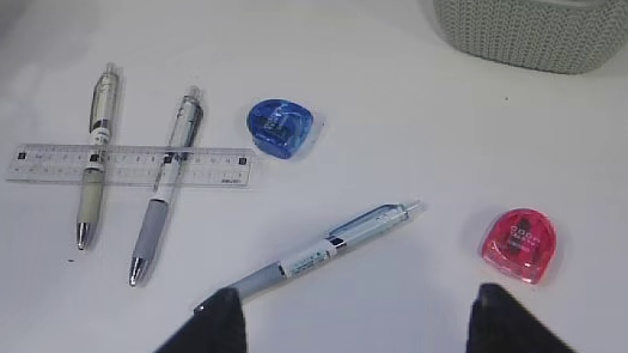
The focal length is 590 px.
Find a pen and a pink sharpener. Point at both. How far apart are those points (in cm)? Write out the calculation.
Pen: at (322, 256), depth ≈ 34.9 cm
Pink sharpener: at (520, 247), depth ≈ 33.7 cm
Offset in the image plane ≈ 11.5 cm
Depth offset = 34.9 − 33.7 = 1.2 cm
Total distance = √(offset in the image plane² + depth offset²) = √(11.5² + 1.2²) = 11.6 cm
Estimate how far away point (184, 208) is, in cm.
38.1
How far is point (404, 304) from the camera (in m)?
0.340
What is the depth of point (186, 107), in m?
0.411
